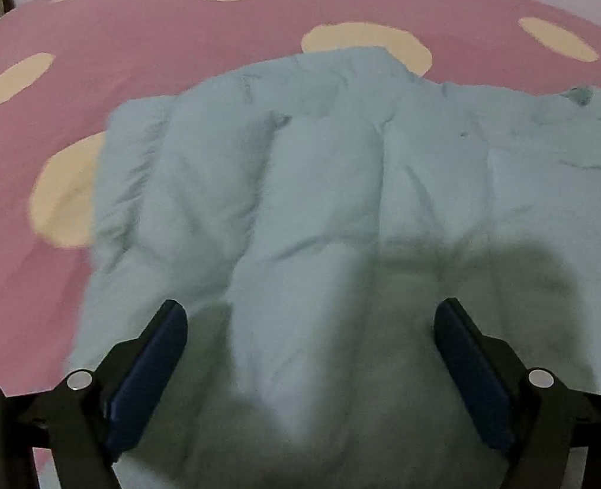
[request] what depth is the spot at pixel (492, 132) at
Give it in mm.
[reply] Roughly 195 millimeters from the viewpoint.
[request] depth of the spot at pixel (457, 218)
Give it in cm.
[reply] 15.4 centimeters from the camera.
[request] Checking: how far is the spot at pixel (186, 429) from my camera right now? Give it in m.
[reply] Depth: 0.107 meters.
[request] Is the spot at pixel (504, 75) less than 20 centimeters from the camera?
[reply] No
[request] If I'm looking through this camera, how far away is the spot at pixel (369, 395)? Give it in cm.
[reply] The spot at pixel (369, 395) sits about 10.9 centimeters away.
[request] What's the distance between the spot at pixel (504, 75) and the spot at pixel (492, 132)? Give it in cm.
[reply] It's about 12.2 centimeters.
